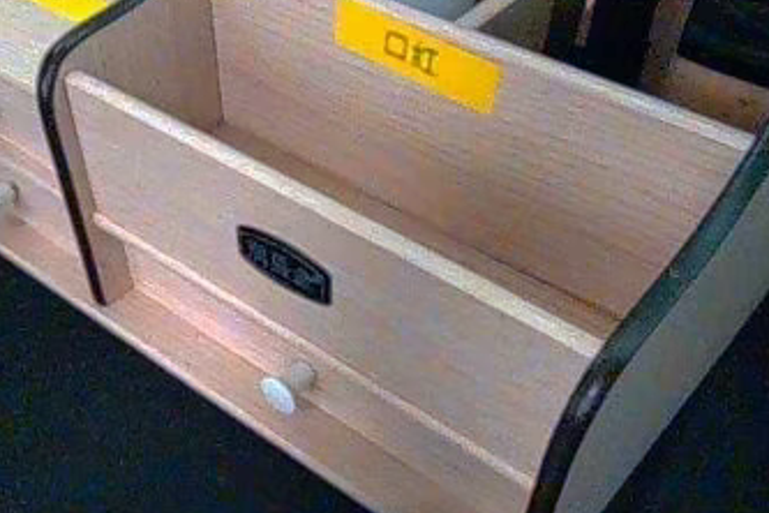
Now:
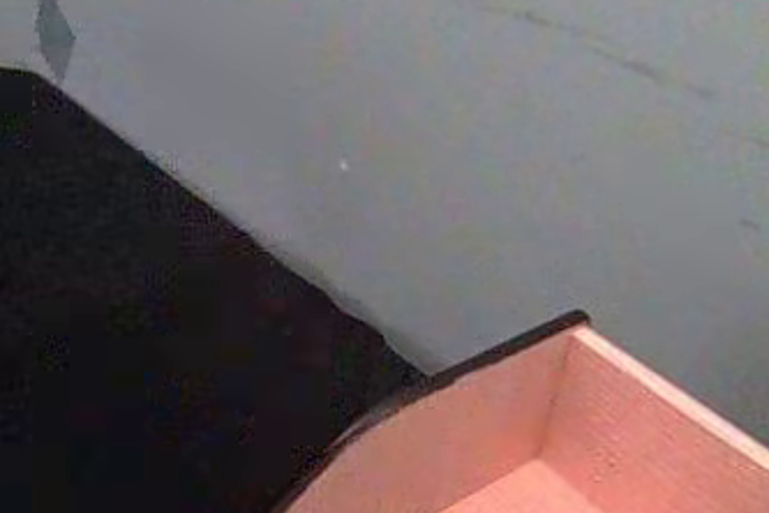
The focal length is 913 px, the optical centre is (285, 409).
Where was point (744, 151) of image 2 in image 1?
out of view
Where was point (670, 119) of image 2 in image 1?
out of view
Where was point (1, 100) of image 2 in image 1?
out of view
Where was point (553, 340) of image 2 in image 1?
out of view
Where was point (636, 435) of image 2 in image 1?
out of view
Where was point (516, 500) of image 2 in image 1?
out of view
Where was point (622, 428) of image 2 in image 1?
out of view
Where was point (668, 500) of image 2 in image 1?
out of view
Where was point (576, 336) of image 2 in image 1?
out of view
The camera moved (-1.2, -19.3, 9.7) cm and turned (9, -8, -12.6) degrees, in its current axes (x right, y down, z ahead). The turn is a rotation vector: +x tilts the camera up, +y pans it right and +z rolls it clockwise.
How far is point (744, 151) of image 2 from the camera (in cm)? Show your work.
In image 1: out of view, so can't triangulate
Depth ≈ 28.7 cm
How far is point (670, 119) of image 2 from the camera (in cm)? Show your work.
In image 1: out of view, so can't triangulate
Depth ≈ 30.3 cm
